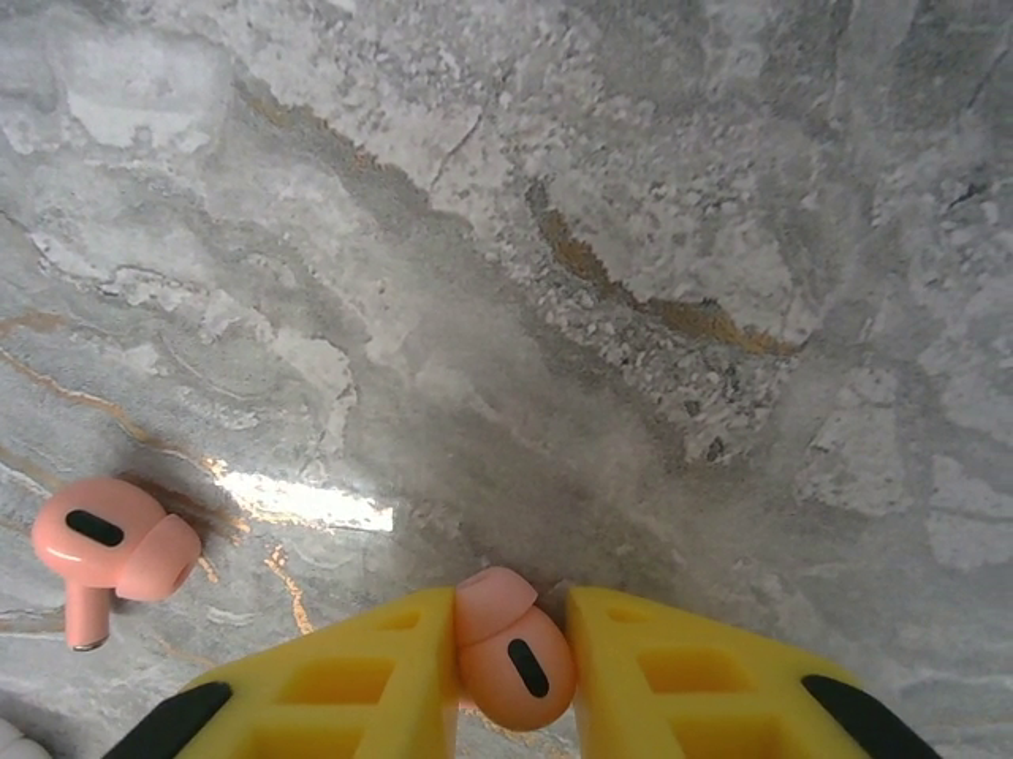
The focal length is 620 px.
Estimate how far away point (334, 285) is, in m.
0.086
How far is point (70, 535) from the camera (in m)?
0.086
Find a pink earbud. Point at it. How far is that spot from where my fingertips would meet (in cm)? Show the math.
Where the fingertips would meet: at (515, 613), depth ≈ 9.3 cm
Pink earbud: at (103, 533), depth ≈ 8.7 cm
Ahead = object depth - fingertip depth = 8.7 - 9.3 = -0.6 cm
Right of the fingertips ≈ -5.9 cm
Down from the fingertips ≈ -1.3 cm
Total distance = √(ahead² + right² + down²) = √((-0.6)² + (-5.9)² + (-1.3)²) = 6.1 cm
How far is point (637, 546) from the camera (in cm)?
8.9
